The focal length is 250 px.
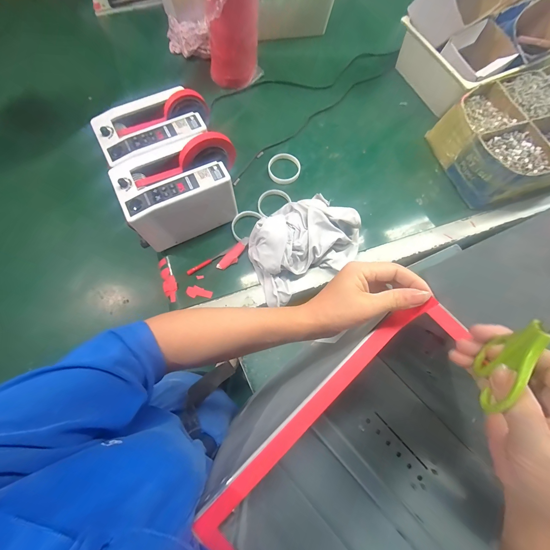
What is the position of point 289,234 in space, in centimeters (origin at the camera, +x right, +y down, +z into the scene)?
(3.0, -8.7, 53.2)

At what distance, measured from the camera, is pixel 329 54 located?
0.784 metres

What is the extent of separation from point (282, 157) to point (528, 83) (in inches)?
24.65

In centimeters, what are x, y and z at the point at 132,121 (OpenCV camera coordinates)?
(-30.4, -32.7, 53.1)

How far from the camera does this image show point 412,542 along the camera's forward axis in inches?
17.91

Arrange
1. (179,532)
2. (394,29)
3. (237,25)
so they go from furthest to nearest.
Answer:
1. (394,29)
2. (237,25)
3. (179,532)

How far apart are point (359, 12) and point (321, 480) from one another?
1.355 m

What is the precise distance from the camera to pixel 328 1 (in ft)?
2.393

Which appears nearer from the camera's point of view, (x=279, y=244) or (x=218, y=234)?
(x=279, y=244)

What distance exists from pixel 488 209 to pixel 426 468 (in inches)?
24.35

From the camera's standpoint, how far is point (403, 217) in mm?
623

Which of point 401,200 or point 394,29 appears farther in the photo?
point 394,29

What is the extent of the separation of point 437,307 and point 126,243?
1.965 meters

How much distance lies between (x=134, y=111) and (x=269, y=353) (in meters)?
0.592

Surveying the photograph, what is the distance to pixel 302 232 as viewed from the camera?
53.7cm

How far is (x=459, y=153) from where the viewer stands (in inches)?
24.29

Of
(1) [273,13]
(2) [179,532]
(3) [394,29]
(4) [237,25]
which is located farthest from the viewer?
(3) [394,29]

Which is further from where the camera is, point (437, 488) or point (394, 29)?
point (394, 29)

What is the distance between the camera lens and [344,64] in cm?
77.6

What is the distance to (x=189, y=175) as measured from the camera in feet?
1.580

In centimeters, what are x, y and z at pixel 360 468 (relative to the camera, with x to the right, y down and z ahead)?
(17.3, 39.2, 50.2)

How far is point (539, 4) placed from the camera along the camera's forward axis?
666 millimetres

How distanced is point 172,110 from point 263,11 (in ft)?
1.571
